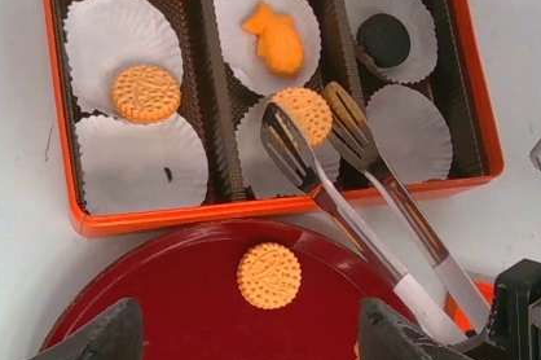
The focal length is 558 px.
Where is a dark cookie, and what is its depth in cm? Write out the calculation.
Pixel: (383, 40)
Edges: (367, 19), (404, 60)
Span in the image = √((404 - 367)² + (60 - 19)²) = 55 px
Physical span ≈ 4.5 cm
Depth = focal length · physical span / span in the image = 558 · 4.5 / 55 = 45.7 cm
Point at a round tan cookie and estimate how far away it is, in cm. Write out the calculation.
Pixel: (145, 94)
Edges: (110, 94), (180, 94)
Span in the image = 180 - 110 = 70 px
Physical span ≈ 4.8 cm
Depth = focal length · physical span / span in the image = 558 · 4.8 / 70 = 38.3 cm
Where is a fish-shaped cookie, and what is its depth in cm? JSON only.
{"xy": [274, 38], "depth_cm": 42.8}
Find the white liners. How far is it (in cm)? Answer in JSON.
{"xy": [118, 22], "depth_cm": 40.2}
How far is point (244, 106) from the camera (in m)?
0.425
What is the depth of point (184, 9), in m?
0.416
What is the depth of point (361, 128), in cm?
38.0
